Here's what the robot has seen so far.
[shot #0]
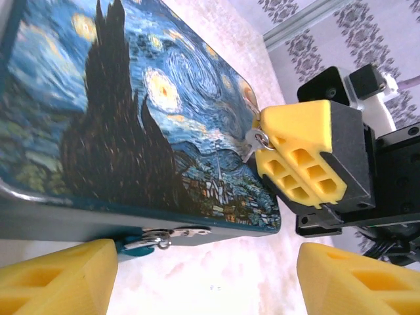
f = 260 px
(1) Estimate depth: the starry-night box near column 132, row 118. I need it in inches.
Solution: 3.9in.
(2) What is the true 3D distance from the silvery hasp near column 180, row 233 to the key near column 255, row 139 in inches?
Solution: 2.5in.
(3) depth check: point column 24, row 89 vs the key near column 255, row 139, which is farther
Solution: The key near column 255, row 139.
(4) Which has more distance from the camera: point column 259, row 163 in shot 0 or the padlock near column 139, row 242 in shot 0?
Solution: Point column 259, row 163 in shot 0.
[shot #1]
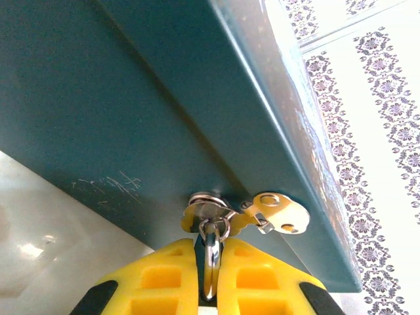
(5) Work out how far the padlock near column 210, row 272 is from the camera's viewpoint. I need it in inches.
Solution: 2.8in.
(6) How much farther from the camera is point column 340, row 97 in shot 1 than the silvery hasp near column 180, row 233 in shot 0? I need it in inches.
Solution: 20.4in.
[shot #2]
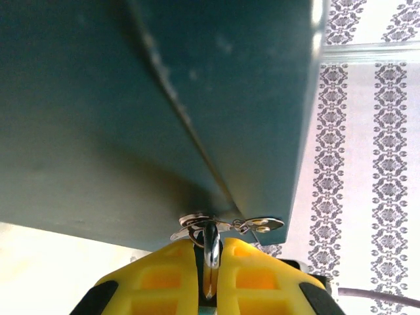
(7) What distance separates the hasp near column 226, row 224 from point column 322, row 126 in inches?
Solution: 26.6in.
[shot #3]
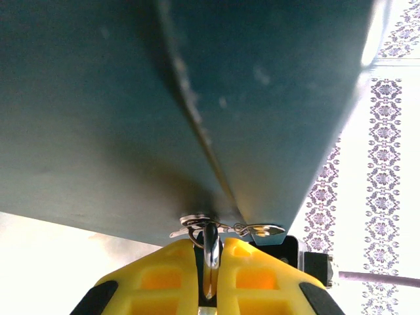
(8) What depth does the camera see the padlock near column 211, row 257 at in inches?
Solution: 2.9in.
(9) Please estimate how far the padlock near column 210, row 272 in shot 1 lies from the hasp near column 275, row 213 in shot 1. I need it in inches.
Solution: 1.0in.
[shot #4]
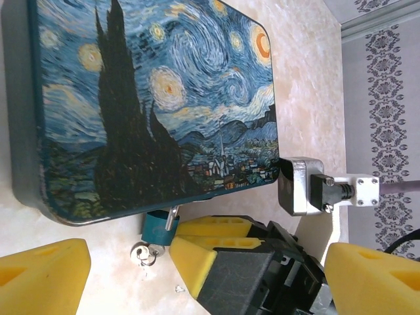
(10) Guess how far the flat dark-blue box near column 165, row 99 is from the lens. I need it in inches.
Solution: 5.3in.
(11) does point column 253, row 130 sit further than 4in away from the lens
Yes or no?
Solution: Yes.
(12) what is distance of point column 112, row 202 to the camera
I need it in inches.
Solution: 4.4in.
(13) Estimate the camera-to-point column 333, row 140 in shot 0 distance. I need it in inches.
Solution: 5.2in.
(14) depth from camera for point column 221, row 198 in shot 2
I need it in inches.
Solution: 2.8in.
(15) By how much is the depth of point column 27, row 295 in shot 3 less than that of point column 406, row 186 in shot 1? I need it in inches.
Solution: 16.9in.
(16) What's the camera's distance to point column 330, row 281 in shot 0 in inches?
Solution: 2.8in.
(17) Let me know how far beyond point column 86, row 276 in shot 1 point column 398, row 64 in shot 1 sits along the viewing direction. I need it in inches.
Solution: 19.7in.
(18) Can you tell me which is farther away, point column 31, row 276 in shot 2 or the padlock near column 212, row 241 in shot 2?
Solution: Point column 31, row 276 in shot 2.
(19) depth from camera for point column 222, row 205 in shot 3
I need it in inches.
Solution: 2.9in.
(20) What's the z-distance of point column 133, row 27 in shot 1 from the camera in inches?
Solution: 1.6in.
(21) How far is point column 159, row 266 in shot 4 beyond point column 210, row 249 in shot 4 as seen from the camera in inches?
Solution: 1.9in.
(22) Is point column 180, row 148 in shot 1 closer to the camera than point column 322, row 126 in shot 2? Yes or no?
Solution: Yes.
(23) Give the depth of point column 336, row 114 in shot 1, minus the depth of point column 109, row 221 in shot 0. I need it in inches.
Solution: 21.6in.
